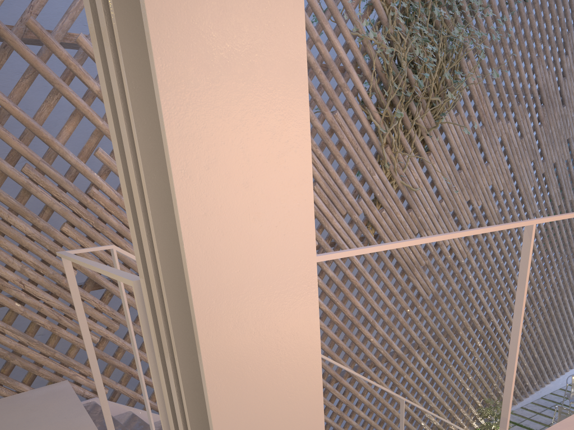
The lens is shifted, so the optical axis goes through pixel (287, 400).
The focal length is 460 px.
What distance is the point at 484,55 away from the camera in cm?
245

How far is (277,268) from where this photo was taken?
481 mm

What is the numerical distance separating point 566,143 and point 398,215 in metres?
2.02

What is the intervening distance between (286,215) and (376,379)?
8.07 feet

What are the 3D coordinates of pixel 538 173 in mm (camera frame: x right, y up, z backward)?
(1863, 1684, -3418)

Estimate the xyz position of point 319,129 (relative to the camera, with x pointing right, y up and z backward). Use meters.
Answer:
(0.15, 1.23, -2.10)

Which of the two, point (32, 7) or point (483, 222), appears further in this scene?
point (483, 222)

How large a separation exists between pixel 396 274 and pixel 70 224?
178cm

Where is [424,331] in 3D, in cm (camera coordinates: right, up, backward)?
(90, 46, -304)

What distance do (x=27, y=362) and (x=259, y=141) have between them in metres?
1.47

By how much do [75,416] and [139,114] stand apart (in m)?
1.12

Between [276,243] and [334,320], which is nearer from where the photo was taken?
[276,243]

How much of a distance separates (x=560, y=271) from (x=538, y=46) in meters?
1.82

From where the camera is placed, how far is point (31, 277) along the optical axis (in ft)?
5.05

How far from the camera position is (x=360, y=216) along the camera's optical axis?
4.17 m

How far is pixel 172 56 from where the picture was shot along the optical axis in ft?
1.22

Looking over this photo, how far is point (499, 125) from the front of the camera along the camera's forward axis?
295cm

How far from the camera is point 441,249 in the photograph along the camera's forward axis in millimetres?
2948

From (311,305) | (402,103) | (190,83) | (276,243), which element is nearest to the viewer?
(190,83)

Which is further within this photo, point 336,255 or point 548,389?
point 548,389

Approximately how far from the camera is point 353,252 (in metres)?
0.65

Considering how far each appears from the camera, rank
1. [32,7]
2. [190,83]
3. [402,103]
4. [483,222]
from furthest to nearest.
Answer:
[483,222] > [402,103] > [32,7] > [190,83]

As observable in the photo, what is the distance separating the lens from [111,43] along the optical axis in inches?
16.7
